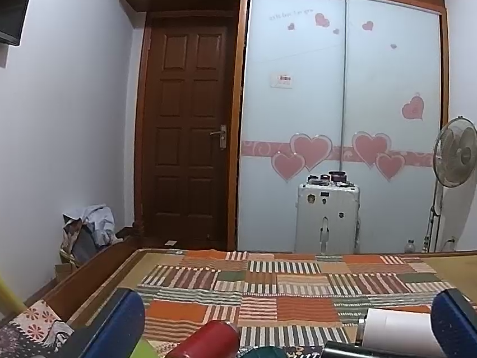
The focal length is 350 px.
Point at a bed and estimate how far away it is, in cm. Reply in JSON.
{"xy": [467, 275], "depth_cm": 132.0}
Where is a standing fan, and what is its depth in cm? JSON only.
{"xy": [456, 163], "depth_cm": 188.5}
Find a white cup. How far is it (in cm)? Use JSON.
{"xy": [400, 331], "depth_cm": 40.4}
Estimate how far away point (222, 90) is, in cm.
281.2
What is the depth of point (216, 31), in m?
2.743
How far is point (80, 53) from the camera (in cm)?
178.3
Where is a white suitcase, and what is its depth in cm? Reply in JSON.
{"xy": [325, 219], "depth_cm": 201.2}
